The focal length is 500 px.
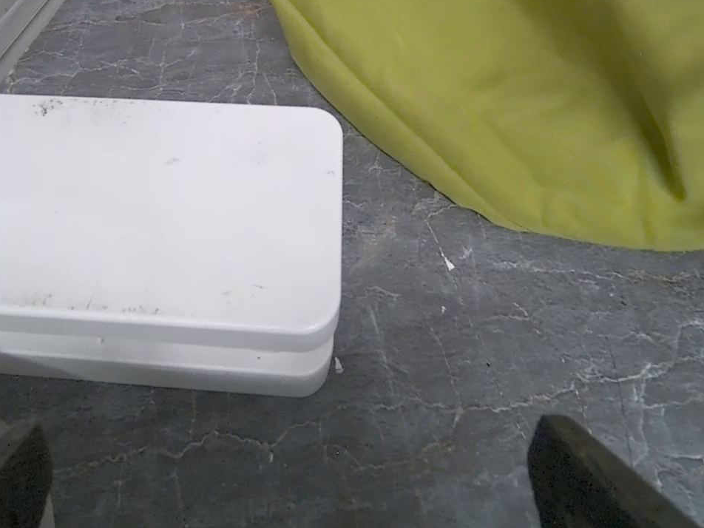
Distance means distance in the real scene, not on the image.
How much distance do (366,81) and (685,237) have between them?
11.6 centimetres

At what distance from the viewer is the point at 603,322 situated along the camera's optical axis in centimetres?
18.4

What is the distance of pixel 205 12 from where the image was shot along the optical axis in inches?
9.57

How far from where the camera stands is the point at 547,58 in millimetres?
179

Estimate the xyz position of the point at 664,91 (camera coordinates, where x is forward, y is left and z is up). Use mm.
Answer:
(151, -90, 48)

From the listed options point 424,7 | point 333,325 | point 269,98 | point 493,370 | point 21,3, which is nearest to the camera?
point 333,325

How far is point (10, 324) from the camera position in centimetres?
11.6

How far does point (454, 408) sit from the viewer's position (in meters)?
0.167

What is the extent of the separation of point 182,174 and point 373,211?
85 mm

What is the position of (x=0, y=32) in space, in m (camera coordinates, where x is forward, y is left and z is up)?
(0.297, 0.243, 0.149)

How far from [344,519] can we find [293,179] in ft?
0.292

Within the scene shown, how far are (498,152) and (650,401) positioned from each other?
0.282 ft

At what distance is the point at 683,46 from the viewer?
0.491 ft

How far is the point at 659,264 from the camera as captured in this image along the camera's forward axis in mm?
196

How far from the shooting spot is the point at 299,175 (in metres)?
0.135

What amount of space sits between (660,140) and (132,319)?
163 mm

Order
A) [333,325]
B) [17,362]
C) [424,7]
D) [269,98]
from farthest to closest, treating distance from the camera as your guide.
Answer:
[269,98]
[424,7]
[17,362]
[333,325]

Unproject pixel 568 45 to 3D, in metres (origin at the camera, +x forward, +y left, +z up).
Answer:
(0.172, -0.074, 0.071)

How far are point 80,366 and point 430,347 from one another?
110mm

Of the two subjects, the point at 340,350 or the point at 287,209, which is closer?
the point at 287,209

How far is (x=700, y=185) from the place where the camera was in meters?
0.164

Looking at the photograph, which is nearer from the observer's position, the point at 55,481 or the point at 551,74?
the point at 55,481

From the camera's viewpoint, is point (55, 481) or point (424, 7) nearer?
point (55, 481)
